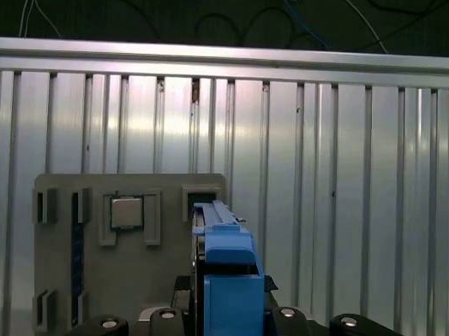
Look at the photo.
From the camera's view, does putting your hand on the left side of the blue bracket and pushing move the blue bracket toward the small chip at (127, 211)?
No.
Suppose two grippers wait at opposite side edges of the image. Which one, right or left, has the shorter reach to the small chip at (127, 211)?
Left.
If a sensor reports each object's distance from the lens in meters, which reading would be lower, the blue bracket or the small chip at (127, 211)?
The blue bracket.
